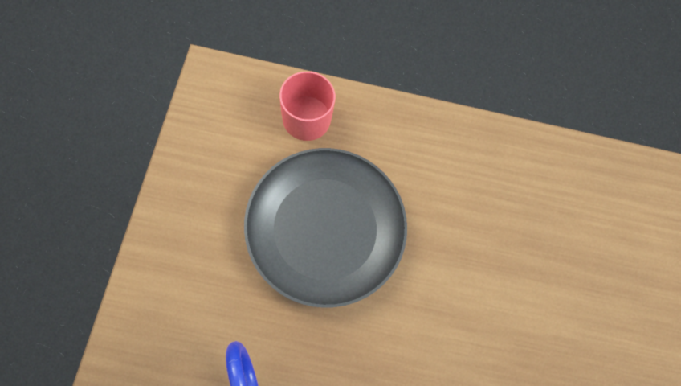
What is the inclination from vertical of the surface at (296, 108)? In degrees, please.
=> 90 deg
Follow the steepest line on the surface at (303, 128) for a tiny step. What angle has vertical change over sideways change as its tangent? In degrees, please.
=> 89 deg
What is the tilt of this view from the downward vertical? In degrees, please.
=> 18 deg
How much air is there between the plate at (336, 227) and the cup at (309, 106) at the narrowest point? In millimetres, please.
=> 16 millimetres
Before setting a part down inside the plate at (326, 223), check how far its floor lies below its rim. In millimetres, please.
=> 17 millimetres
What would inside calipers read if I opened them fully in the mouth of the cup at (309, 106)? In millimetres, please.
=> 47 millimetres
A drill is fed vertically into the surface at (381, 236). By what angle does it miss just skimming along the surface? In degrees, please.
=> 66 deg
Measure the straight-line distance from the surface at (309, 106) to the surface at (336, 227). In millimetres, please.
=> 125 millimetres
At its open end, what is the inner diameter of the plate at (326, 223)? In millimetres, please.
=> 139 millimetres
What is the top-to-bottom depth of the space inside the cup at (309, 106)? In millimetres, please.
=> 43 millimetres
